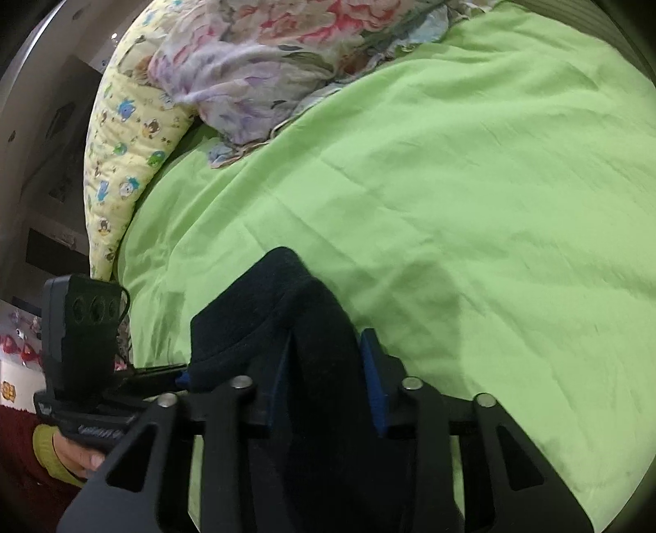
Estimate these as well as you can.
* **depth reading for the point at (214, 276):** 224 millimeters.
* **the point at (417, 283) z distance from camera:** 132 millimeters.
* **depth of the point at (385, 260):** 147 millimeters.
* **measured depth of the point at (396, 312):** 135 millimeters.
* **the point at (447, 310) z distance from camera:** 119 millimeters.
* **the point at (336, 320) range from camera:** 134 millimeters.
